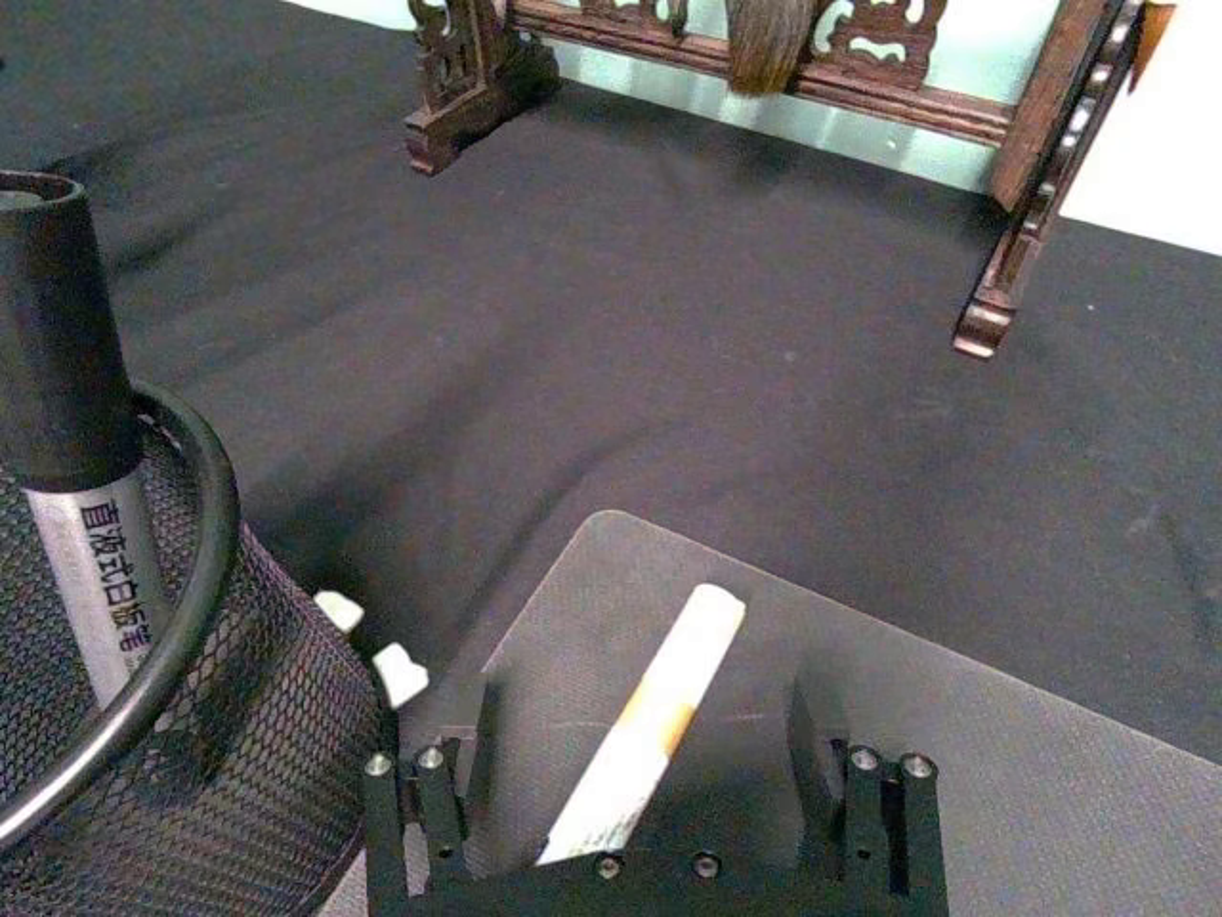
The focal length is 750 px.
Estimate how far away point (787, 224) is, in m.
0.311
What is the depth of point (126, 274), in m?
0.311
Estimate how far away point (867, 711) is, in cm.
18.4
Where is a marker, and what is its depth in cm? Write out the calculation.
Position in the image: (673, 684)
Endpoints: (616, 718), (675, 751)
Size in the image = √((675 - 616)² + (751 - 718)²) = 68 px
True size ≈ 1.6 cm
Distance = focal length × true size / size in the image = 750 × 1.6 / 68 = 17.6 cm
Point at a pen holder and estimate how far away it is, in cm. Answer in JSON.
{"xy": [189, 575], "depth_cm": 10.6}
